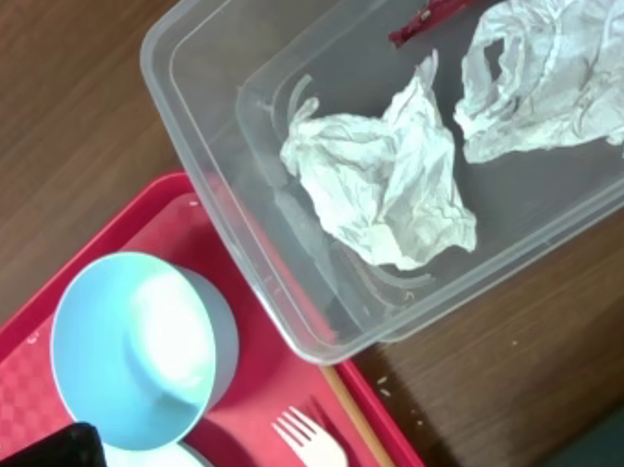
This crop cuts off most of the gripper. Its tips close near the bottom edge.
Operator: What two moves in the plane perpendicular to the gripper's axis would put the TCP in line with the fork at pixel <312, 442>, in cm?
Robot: left by 4.8 cm, down by 19.1 cm
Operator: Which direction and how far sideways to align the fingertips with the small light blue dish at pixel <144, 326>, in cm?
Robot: left by 16.7 cm
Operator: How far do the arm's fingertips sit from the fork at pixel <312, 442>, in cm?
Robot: about 28.3 cm
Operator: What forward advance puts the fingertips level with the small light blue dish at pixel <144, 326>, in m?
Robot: about 0.265 m
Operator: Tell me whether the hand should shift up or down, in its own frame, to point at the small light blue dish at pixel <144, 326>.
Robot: down
